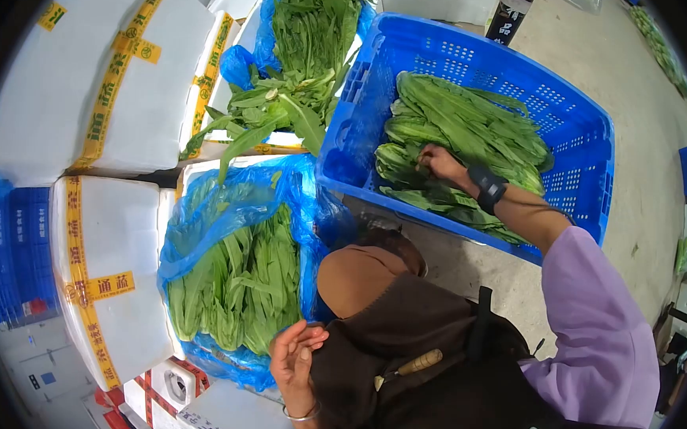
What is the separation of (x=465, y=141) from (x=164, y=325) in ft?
3.47

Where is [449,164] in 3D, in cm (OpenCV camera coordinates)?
(20.1, -9.8, 43.0)

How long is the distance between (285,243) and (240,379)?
44.0 centimetres

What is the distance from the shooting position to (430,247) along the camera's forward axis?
0.76m

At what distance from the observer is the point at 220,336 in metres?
0.51

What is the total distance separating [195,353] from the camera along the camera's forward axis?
0.61m

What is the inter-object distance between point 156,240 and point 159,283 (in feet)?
0.45

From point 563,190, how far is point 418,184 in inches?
16.14

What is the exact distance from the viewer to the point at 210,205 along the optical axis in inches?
22.56

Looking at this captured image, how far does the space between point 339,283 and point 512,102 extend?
1.911ft

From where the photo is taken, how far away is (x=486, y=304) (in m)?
0.34

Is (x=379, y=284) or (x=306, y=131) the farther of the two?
(x=306, y=131)

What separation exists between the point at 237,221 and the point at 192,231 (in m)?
0.29

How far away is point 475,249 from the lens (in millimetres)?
722

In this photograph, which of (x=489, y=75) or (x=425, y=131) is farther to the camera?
(x=425, y=131)

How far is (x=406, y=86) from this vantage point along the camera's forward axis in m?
0.54

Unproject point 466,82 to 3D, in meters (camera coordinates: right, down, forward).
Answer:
(0.311, -0.345, 0.500)

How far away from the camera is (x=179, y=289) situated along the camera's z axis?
56.7 cm

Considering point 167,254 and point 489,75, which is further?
point 167,254

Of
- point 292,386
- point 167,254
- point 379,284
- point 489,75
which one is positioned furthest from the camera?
point 167,254

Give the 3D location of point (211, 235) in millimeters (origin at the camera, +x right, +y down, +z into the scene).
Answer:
(-273, 41, 451)

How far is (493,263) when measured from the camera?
707 mm

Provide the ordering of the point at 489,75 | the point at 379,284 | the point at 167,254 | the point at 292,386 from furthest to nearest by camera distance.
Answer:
the point at 167,254 → the point at 489,75 → the point at 379,284 → the point at 292,386
